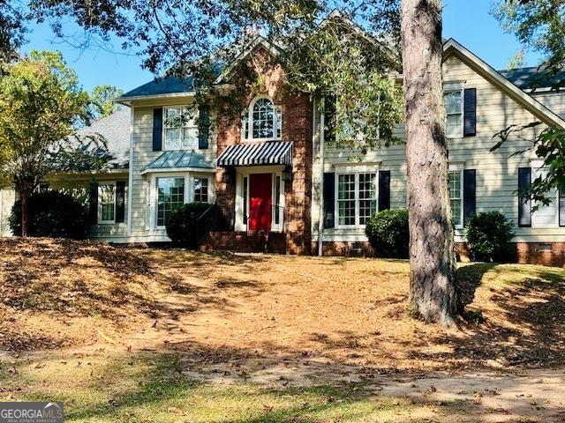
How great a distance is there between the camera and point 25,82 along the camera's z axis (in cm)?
2119

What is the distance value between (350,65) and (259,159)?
19.6ft

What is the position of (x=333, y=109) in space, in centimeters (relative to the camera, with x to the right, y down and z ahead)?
(161, -323, 1914)

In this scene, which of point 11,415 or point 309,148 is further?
point 309,148

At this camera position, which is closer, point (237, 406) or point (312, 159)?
point (237, 406)

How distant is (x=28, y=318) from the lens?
8.96 meters

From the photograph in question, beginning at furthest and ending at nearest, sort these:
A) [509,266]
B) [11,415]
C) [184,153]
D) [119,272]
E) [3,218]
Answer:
[3,218] > [184,153] > [509,266] > [119,272] > [11,415]

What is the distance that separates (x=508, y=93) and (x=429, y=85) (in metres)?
10.6

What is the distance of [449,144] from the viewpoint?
65.4ft

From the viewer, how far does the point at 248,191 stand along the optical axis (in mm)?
21406

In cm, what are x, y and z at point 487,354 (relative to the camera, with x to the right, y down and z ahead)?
(300, 210, 885)

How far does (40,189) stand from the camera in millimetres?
24453

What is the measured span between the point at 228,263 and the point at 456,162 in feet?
29.8

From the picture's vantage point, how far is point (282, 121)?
20.9 metres

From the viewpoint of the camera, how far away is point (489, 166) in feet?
63.5

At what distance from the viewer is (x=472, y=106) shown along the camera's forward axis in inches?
774

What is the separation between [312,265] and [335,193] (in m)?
6.30

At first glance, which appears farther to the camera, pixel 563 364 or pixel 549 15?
pixel 549 15

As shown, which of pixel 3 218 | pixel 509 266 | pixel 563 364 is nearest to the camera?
pixel 563 364

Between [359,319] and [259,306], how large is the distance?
1.83 metres

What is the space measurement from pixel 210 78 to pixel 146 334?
329 inches

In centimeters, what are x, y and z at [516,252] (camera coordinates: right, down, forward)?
(727, 127, 1878)

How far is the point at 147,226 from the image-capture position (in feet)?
73.8
